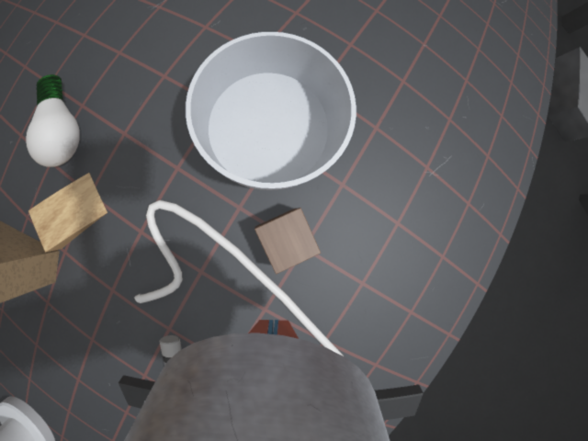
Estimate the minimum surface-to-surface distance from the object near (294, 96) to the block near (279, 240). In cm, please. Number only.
1.5

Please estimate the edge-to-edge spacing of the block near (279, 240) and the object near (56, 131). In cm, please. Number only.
16.4

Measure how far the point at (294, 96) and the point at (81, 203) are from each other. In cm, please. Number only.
19.8

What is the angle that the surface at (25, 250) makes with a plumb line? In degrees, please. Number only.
0

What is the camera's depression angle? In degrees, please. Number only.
83

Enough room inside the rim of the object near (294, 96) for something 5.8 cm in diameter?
Yep

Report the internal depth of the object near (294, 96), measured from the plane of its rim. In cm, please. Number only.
5.1

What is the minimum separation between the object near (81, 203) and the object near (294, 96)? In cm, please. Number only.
10.1

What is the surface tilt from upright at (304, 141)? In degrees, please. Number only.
90

